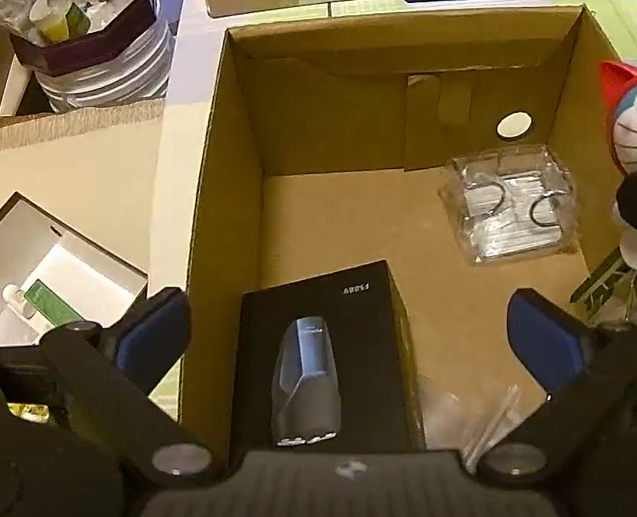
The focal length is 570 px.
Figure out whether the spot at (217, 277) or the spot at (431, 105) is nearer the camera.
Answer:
the spot at (217, 277)
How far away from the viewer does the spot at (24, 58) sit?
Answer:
~948 mm
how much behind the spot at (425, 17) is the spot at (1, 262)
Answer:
~353 mm
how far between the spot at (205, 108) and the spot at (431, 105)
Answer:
~189 mm
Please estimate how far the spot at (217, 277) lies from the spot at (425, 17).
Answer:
~173 mm
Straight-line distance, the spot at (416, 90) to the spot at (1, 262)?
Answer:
~561 mm
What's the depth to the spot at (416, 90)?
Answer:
~324 mm
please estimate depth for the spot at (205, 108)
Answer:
~435 mm
